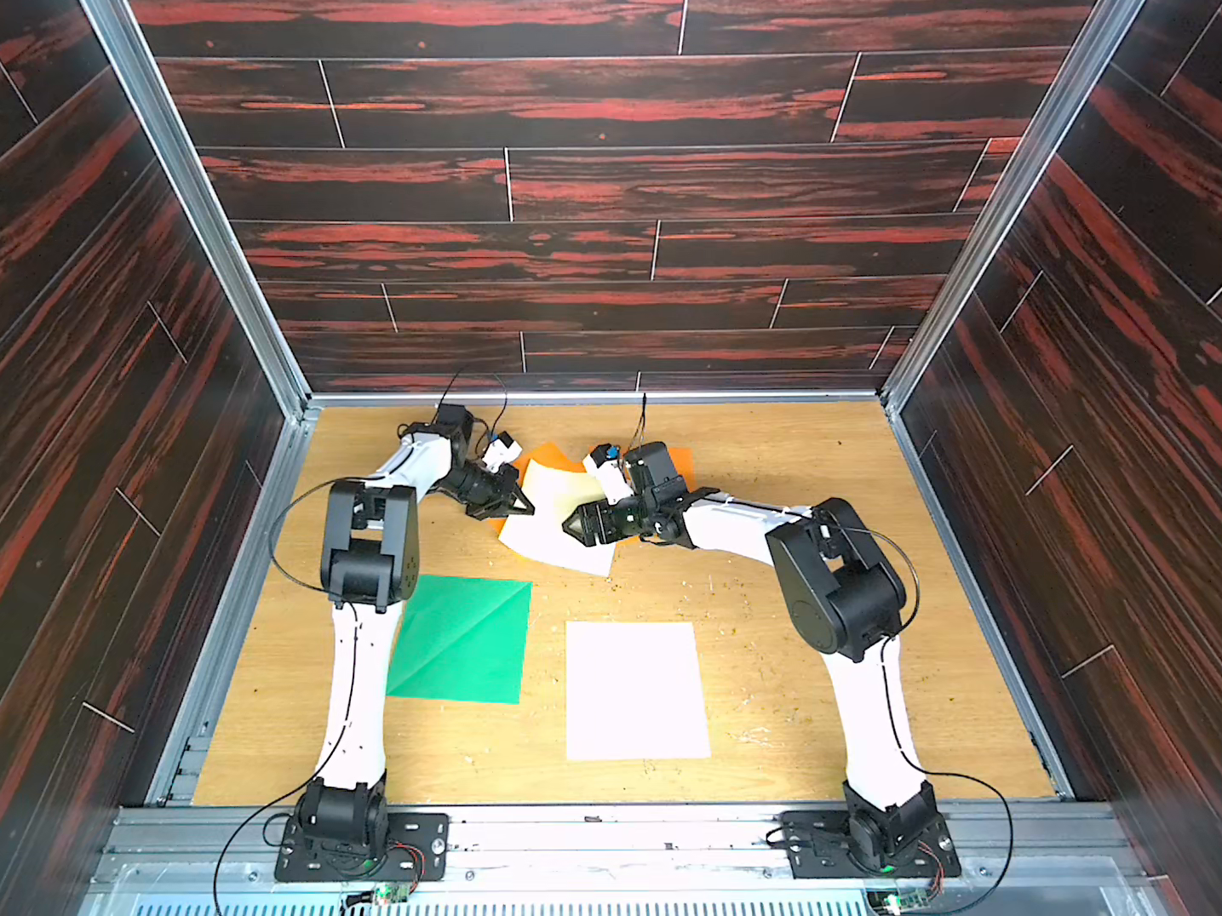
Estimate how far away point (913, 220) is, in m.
0.95
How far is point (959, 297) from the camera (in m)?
1.05
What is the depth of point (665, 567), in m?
1.00
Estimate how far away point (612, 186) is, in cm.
91.2
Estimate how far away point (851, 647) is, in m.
0.58
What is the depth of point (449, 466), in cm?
85.6
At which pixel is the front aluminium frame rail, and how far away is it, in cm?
(702, 860), 73.9 cm
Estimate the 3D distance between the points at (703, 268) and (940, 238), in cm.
38.4
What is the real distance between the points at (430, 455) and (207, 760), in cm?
50.3
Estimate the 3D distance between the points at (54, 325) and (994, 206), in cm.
124.4
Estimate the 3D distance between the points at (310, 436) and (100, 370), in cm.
46.0
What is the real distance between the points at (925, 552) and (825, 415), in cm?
32.0
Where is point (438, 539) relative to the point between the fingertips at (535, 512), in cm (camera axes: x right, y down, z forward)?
-16.1, 4.2, -2.1
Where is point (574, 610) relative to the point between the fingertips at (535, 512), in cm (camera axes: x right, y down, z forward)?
6.5, 14.1, -10.6
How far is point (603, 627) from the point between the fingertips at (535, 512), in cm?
23.0
